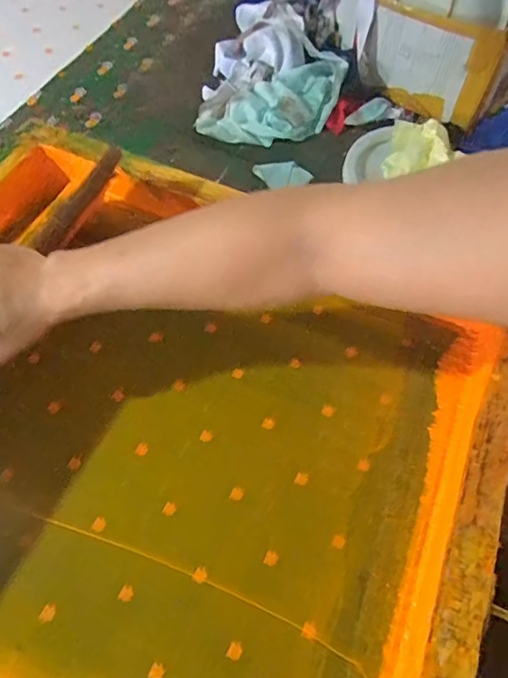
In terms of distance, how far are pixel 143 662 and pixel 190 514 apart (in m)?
0.119

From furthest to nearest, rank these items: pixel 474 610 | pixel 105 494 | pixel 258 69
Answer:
pixel 258 69, pixel 105 494, pixel 474 610

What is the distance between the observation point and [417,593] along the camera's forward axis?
426 mm

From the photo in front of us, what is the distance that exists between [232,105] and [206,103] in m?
0.051

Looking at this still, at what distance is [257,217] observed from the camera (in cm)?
33.1

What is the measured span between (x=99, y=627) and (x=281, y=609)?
0.152 metres

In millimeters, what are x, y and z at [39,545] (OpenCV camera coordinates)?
(-189, 181, 429)

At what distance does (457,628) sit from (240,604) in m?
0.172

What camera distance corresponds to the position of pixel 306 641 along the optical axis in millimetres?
406

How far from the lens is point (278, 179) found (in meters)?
0.675

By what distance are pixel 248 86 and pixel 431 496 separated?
584 millimetres

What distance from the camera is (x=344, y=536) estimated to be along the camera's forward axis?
0.453m

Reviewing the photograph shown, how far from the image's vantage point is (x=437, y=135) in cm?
65.0

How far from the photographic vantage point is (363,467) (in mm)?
482

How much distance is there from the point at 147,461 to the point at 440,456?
288mm

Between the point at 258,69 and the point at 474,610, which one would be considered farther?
the point at 258,69

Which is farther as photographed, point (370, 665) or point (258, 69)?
point (258, 69)

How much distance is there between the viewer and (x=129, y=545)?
1.419ft

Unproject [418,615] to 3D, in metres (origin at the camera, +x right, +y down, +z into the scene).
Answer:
(0.136, 0.228, 0.407)

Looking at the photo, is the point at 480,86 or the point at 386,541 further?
the point at 480,86

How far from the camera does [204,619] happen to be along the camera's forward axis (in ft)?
1.349

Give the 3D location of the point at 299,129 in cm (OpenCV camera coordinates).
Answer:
(6.3, -29.3, 69.3)

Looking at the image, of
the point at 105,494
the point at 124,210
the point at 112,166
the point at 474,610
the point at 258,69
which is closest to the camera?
the point at 474,610
